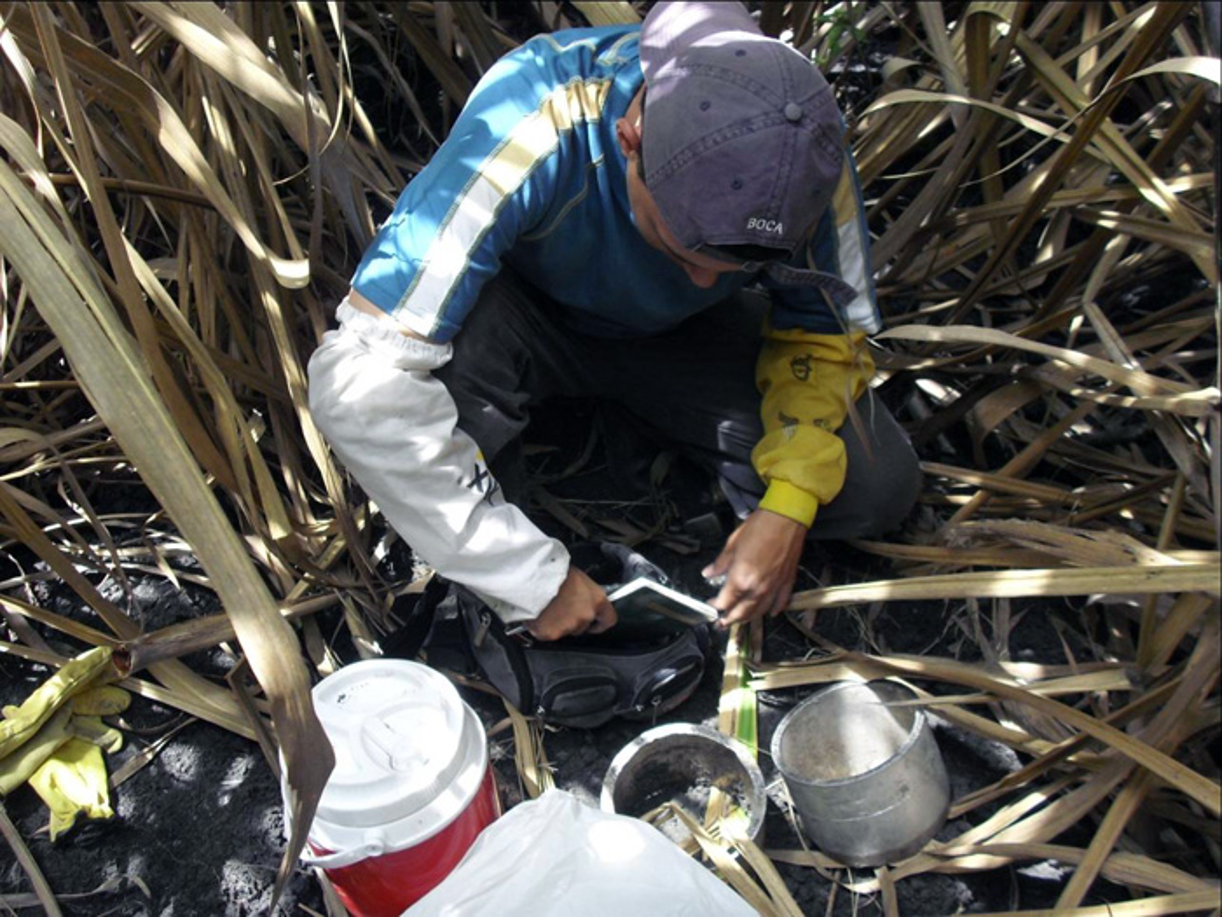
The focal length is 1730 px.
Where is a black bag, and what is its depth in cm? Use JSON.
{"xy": [569, 662], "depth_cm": 194.9}
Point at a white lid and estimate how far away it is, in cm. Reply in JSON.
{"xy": [390, 741], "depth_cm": 170.1}
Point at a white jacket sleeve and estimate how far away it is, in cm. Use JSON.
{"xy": [428, 463], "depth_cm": 181.9}
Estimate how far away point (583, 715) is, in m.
1.956
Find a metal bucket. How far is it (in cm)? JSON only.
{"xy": [863, 772], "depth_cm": 175.5}
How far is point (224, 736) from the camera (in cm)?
195.1
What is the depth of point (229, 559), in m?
1.324
